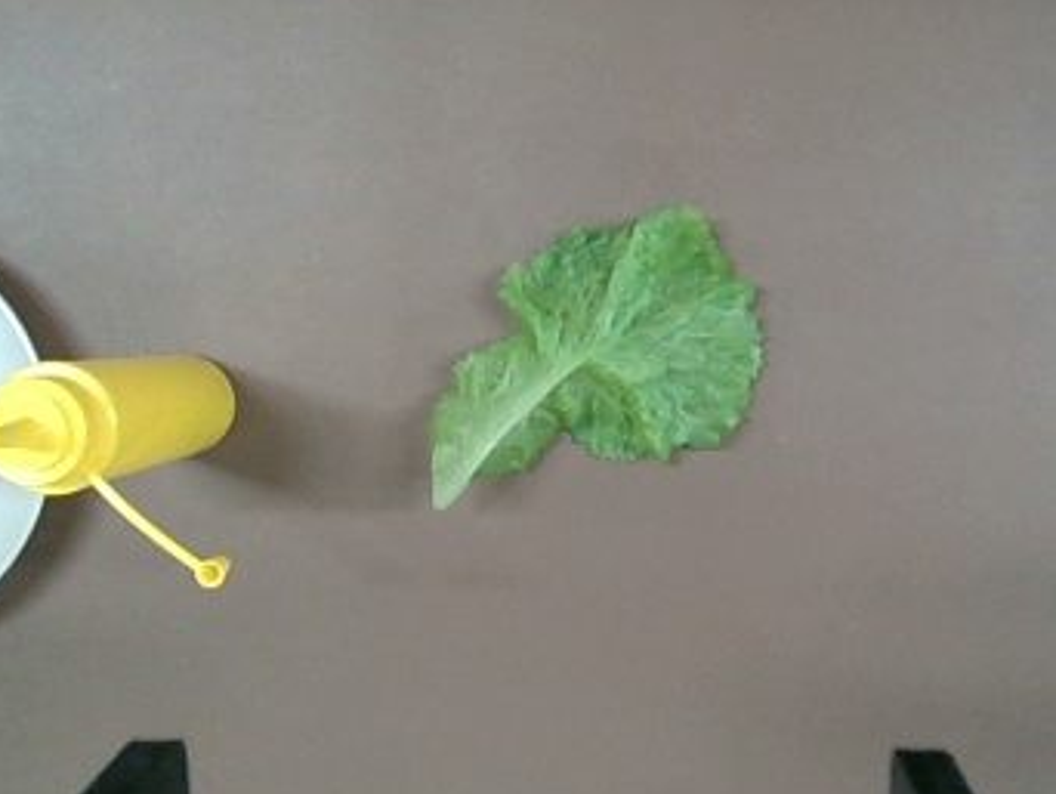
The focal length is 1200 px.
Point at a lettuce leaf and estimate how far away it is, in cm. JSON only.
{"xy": [631, 353], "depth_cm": 54.3}
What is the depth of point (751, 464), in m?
0.566
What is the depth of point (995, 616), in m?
0.567
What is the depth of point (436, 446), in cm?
54.0
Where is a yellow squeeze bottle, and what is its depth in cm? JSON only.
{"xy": [69, 427], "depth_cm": 41.1}
